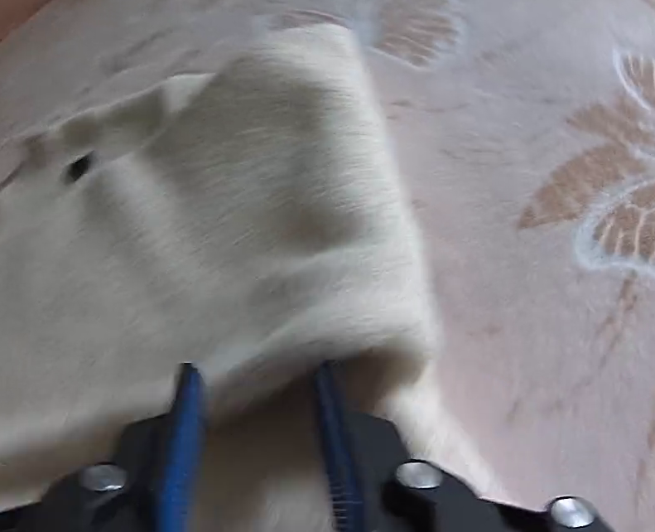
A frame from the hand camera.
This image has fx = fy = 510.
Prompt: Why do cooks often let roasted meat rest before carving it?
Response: Resting helps the meat hold on to more of its juices when it is cut.

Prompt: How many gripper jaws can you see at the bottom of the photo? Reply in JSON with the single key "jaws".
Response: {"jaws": 2}

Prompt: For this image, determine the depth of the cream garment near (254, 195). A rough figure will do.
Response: 19 centimetres

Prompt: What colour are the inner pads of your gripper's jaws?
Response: The inner pads of my gripper's jaws are blue.

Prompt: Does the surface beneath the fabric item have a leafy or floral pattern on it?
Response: Yes, the surface has a leafy, floral-looking pattern on it.

